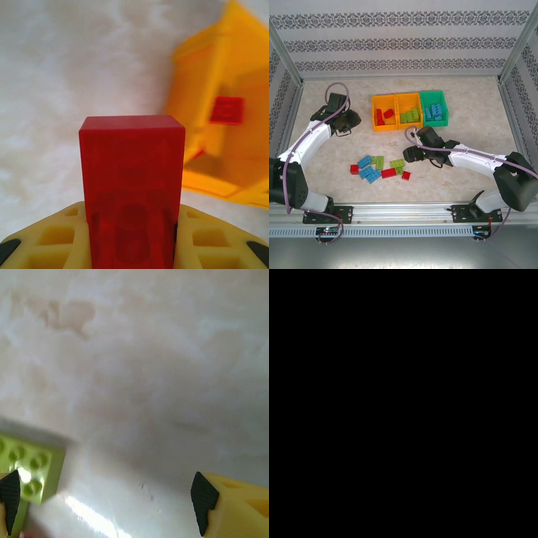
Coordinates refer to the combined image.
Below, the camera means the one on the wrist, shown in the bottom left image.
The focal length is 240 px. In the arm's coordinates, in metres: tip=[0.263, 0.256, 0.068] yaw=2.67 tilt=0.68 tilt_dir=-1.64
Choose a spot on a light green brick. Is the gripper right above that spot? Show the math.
Light green brick: at (12, 462)
Spot straight below the gripper: (132, 466)
Offset right in the picture ≈ -0.074 m
Offset up in the picture ≈ 0.002 m
Picture right, in the arm's axes = (cos(yaw), sin(yaw)) = (cos(2.67), sin(2.67)) = (-0.891, 0.454)
Picture up, in the arm's axes = (-sin(yaw), cos(yaw)) = (-0.454, -0.891)
Move = offset right × picture right + offset up × picture up = -0.074 × (-0.891, 0.454) + 0.002 × (-0.454, -0.891) = (0.065, -0.035) m
Goal = tip + move = (0.263, 0.256) + (0.065, -0.035) = (0.328, 0.221) m
Length of the move = √(0.065² + (-0.035)²) = 0.074 m
Lined up (within 0.02 m)? 0.074 ≥ 0.02, so no
